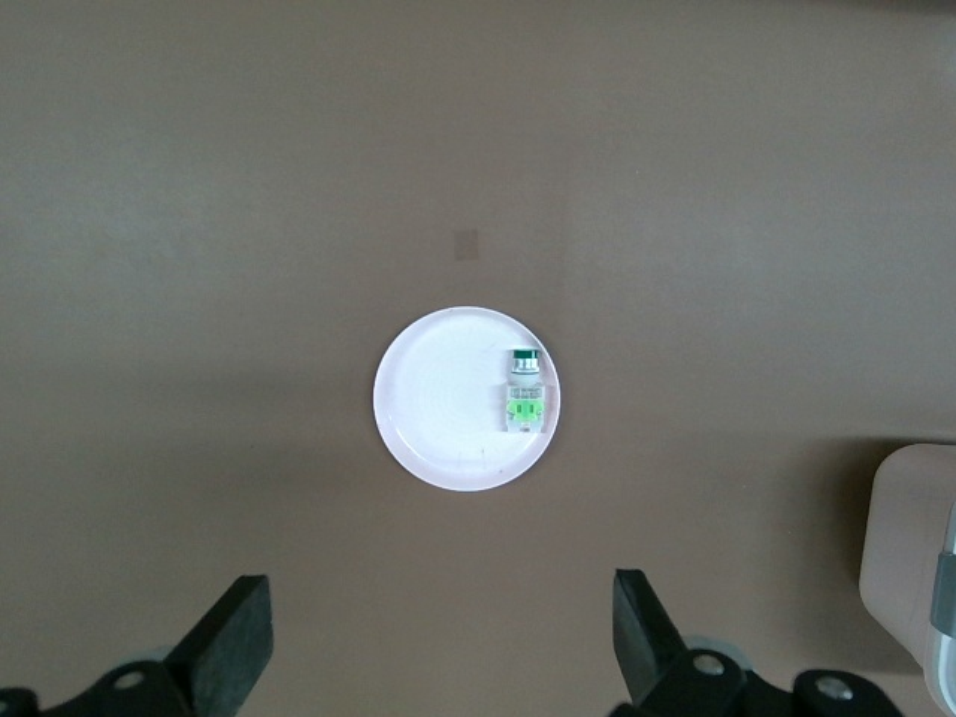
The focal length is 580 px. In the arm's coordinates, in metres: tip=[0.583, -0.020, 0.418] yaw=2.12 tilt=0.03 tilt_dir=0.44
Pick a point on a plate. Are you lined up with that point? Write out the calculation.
Plate: pixel (445, 366)
Where the gripper would land: (474, 377)
Offset right in the image ≈ -0.029 m
Offset up in the image ≈ 0.011 m
Image right, in the arm's axes = (cos(yaw), sin(yaw)) = (cos(2.12), sin(2.12)) = (-0.522, 0.853)
Image up, in the arm's axes = (-sin(yaw), cos(yaw)) = (-0.853, -0.522)
Move = offset right × image right + offset up × image up = -0.029 × (-0.522, 0.853) + 0.011 × (-0.853, -0.522) = (0.006, -0.030) m
Goal = tip + move = (0.583, -0.020) + (0.006, -0.030) = (0.589, -0.050) m
Length of the move = √(0.006² + (-0.030)²) = 0.031 m
Lined up (within 0.02 m)? 0.031 ≥ 0.02, so no
